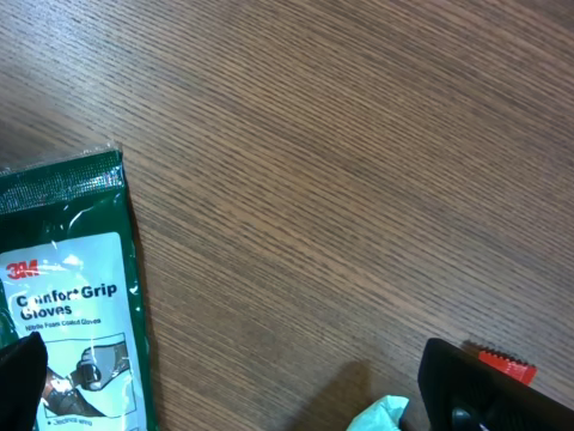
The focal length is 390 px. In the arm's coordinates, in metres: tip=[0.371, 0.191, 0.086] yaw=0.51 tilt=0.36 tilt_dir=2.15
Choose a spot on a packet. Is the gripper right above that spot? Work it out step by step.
Packet: pixel (1, 249)
Where the gripper would land: (238, 272)
Error right in the picture: about -0.114 m
Error up in the picture: about 0.012 m
Picture right, in the arm's axes = (cos(yaw), sin(yaw)) = (cos(0.51), sin(0.51)) = (0.873, 0.488)
Picture up, in the arm's axes = (-sin(yaw), cos(yaw)) = (-0.488, 0.873)
Move = error right * picture right + error up * picture up = -0.114 * (0.873, 0.488) + 0.012 * (-0.488, 0.873) = (-0.105, -0.045) m
Goal = tip + move = (0.371, 0.191) + (-0.105, -0.045) = (0.266, 0.146) m
Length of the move = sqrt((-0.105)^2 + (-0.045)^2) = 0.114 m
Lined up (within 0.02 m)? 0.114 >= 0.02, so no
